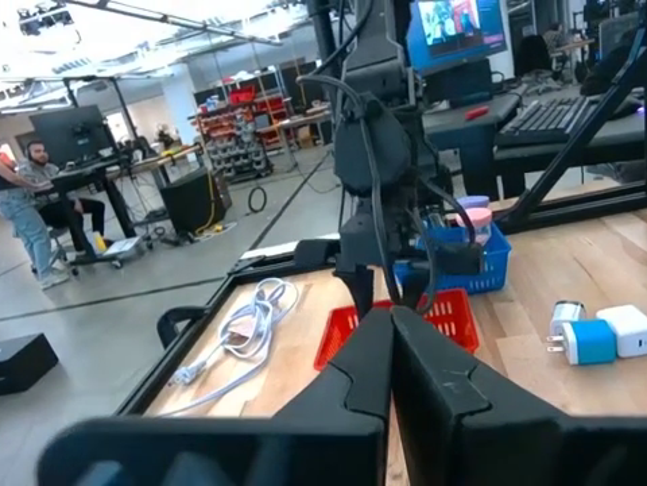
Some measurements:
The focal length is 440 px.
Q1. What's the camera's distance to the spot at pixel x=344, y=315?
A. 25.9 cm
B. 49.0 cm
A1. B.

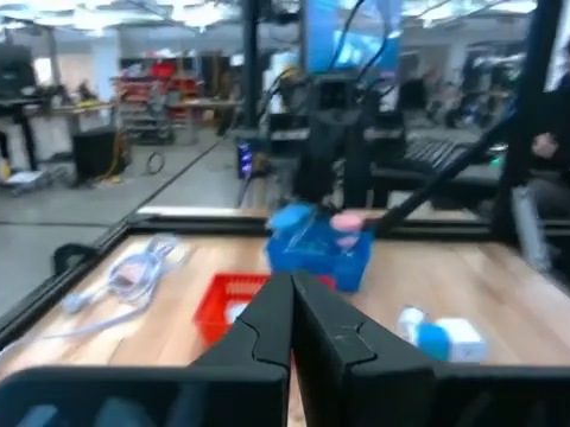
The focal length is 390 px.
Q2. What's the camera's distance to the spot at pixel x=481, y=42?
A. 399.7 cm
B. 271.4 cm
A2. A.

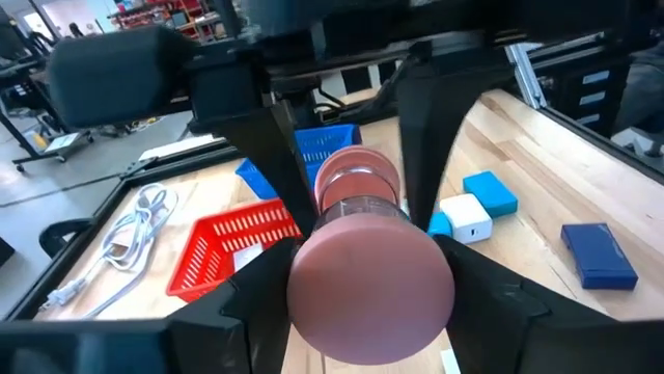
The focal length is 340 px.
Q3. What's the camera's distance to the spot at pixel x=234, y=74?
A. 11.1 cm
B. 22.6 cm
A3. A.

